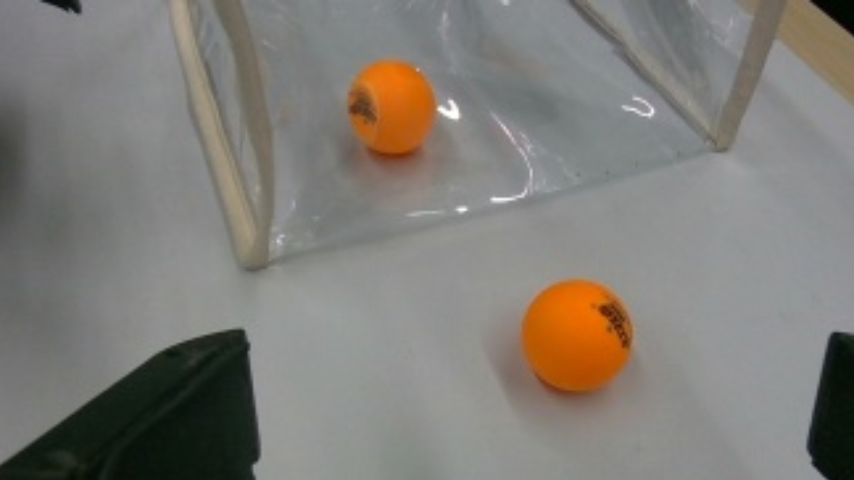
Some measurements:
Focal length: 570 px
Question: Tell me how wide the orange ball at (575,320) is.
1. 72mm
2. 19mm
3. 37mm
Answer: 3

